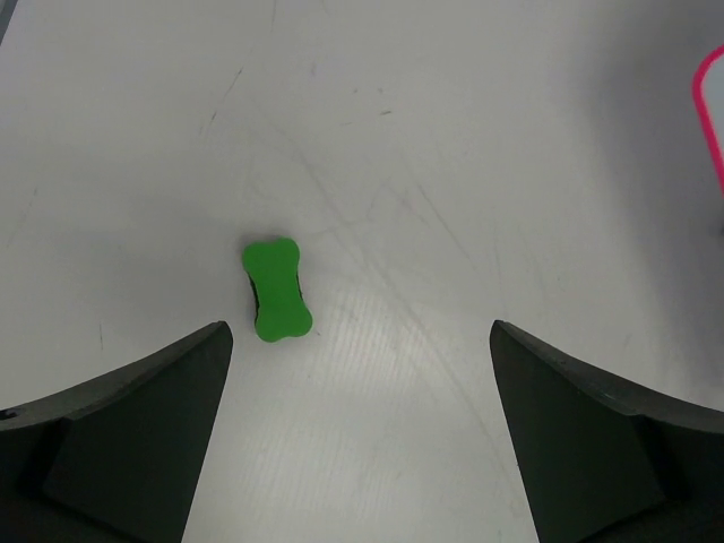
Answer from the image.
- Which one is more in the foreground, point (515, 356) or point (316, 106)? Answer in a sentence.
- Between point (316, 106) and point (515, 356), the nearer to the camera turns out to be point (515, 356).
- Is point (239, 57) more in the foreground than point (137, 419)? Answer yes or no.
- No.
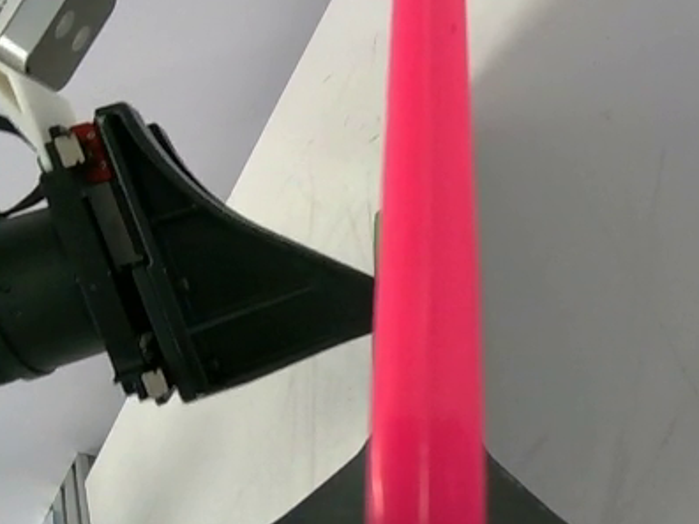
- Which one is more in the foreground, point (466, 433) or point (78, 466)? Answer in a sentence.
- Between point (78, 466) and point (466, 433), the nearer to the camera turns out to be point (466, 433).
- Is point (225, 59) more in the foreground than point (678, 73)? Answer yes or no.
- No.
